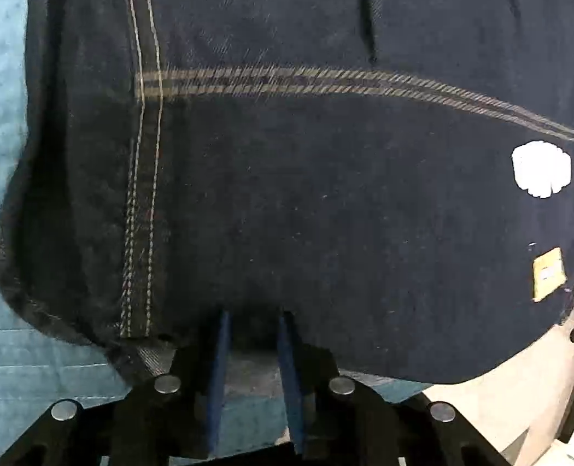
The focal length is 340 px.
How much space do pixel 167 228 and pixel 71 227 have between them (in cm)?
3.7

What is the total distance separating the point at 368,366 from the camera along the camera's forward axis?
0.14m

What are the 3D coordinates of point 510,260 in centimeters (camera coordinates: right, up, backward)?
(12.8, -1.4, -16.0)

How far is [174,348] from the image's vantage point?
0.11m

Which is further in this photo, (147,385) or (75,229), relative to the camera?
(75,229)

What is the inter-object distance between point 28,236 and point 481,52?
243 millimetres

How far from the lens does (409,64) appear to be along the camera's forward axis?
5.31 inches

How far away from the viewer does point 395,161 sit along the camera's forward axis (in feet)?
0.44

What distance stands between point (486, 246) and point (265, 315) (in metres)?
0.12

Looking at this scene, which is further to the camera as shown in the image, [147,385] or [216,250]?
[216,250]

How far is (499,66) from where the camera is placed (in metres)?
0.16

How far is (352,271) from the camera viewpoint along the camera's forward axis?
13.1 centimetres

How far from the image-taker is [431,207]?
0.461 feet

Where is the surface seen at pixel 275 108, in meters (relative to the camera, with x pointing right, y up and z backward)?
(-0.003, 0.046, -0.118)

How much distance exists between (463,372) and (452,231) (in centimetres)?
8.0

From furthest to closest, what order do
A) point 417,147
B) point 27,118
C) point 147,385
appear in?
point 417,147
point 27,118
point 147,385

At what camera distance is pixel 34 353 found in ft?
0.34

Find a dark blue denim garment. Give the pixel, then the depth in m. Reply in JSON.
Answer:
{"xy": [332, 160], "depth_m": 0.126}
